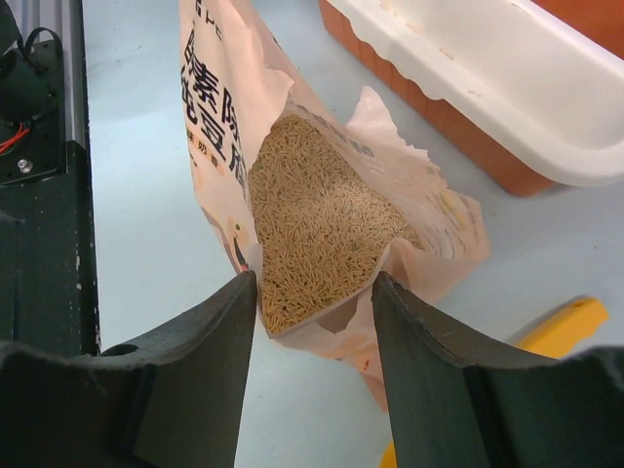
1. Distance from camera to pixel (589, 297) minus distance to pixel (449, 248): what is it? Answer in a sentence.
The gap is 6.1 in.
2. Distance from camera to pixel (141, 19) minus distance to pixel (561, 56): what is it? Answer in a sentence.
The gap is 10.2 in.
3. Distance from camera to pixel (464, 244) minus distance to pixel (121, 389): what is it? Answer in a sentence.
The gap is 4.7 in.
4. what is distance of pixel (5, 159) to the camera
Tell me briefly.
Roughly 16.3 in.
